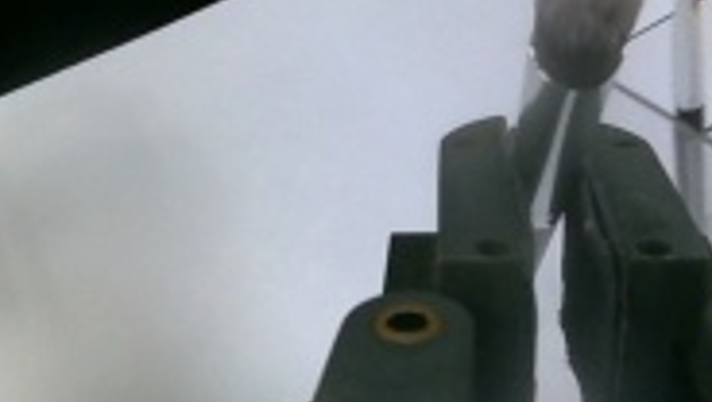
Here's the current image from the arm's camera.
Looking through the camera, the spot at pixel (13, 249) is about 17.0 inches away.
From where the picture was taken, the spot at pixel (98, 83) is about 21.1 inches away.
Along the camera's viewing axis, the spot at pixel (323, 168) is 16.0 inches out.
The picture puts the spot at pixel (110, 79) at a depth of 21.1 inches.
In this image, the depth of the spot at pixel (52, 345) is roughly 14.7 inches.
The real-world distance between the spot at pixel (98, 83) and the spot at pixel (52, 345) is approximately 8.4 inches.
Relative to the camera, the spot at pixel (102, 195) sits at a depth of 17.5 inches.
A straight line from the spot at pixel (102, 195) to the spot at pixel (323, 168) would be 4.7 inches long.
